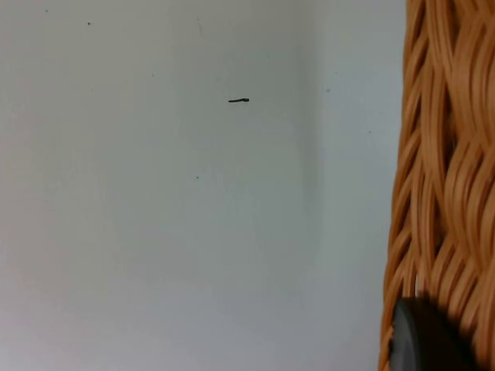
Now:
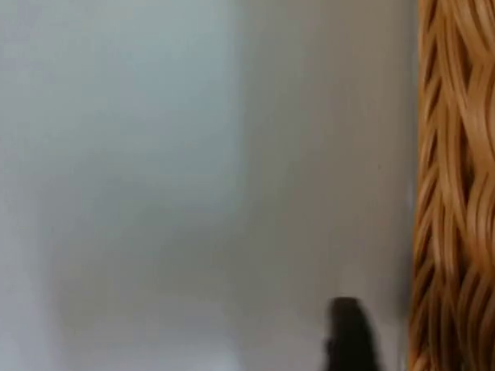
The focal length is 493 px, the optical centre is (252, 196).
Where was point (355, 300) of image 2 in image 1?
out of view
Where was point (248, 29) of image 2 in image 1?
out of view
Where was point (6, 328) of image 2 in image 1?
out of view
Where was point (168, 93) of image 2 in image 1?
out of view
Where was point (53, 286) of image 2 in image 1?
out of view
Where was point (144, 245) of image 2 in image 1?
out of view
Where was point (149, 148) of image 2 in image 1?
out of view
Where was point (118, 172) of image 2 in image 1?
out of view
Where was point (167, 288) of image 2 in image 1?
out of view
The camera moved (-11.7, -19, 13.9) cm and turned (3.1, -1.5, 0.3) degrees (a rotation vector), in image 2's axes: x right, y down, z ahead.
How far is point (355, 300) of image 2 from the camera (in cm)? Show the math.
Match in image 1: out of view, so can't triangulate
Estimated depth ≈ 13.7 cm
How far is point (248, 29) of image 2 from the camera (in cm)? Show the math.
Match in image 1: out of view, so can't triangulate
Estimated depth ≈ 12.1 cm
